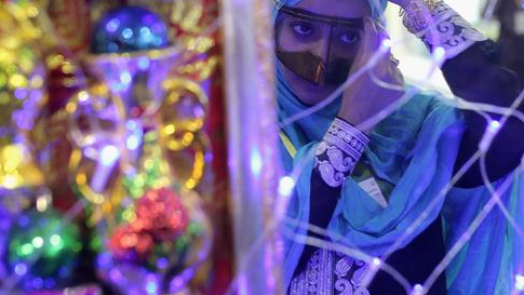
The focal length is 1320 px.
the green glass ball ornament located at (42, 249) how wide
In m, please.

roughly 0.07 metres

The green glass ball ornament located at (42, 249) — depth? In m, please.

roughly 1.29 metres

